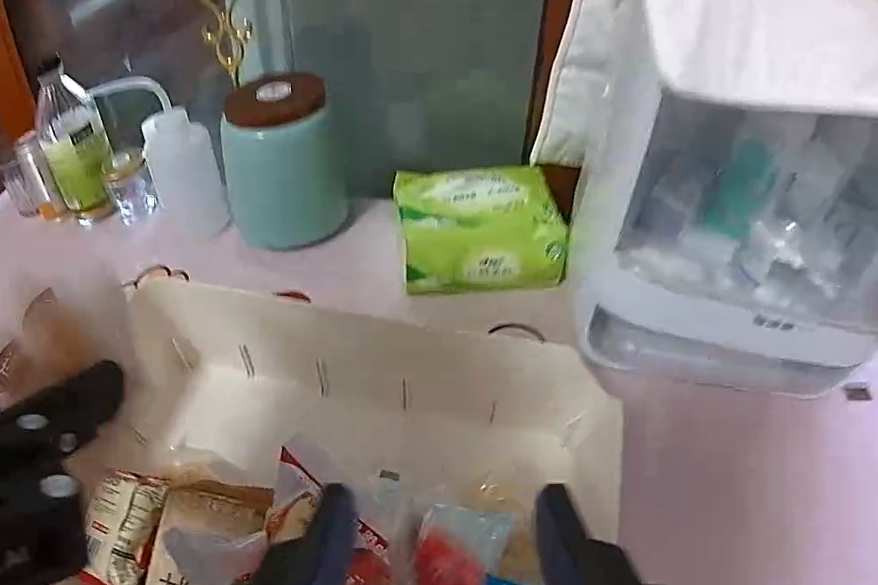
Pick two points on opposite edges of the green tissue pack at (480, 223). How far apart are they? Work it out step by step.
Physical size: about 10.0 cm
Opposite edges: (477, 168), (484, 291)
Apparent size = sqrt((484 - 477)^2 + (291 - 168)^2) = 123 px
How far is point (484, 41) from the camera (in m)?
0.399
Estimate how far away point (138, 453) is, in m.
0.318
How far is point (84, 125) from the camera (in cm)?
40.6
